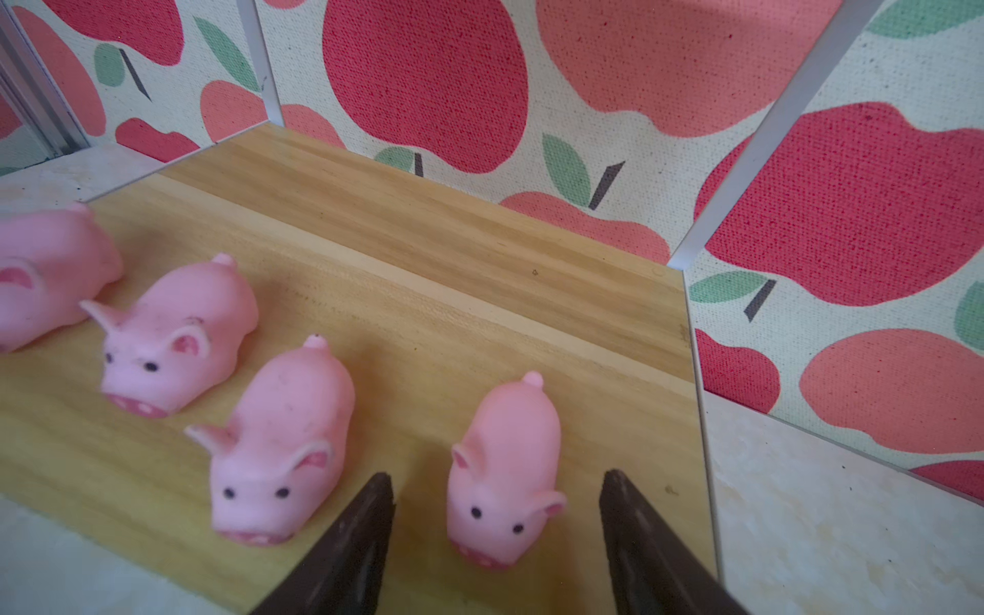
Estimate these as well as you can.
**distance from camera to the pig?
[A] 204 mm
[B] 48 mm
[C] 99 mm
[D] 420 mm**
C

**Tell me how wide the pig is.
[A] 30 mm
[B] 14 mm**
A

